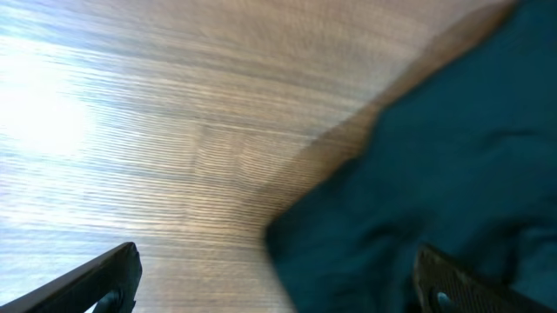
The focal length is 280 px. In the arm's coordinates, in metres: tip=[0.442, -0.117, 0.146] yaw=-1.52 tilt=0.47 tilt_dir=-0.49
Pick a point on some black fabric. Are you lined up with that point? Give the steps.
Black fabric: at (447, 185)
Going straight down, the gripper lands at: (231, 184)
Offset right in the image: about 0.231 m
Offset up in the image: about -0.007 m
Image right, in the arm's axes = (cos(yaw), sin(yaw)) = (cos(-1.52), sin(-1.52)) = (0.051, -0.999)
Image up, in the arm's axes = (-sin(yaw), cos(yaw)) = (0.999, 0.051)
Move = offset right * image right + offset up * image up = 0.231 * (0.051, -0.999) + (-0.007) * (0.999, 0.051) = (0.005, -0.231) m
New position = tip + move = (0.442, -0.117) + (0.005, -0.231) = (0.447, -0.348) m
Length of the move = sqrt(0.005^2 + (-0.231)^2) = 0.231 m
Lined up (within 0.02 m)? 0.231 >= 0.02, so no
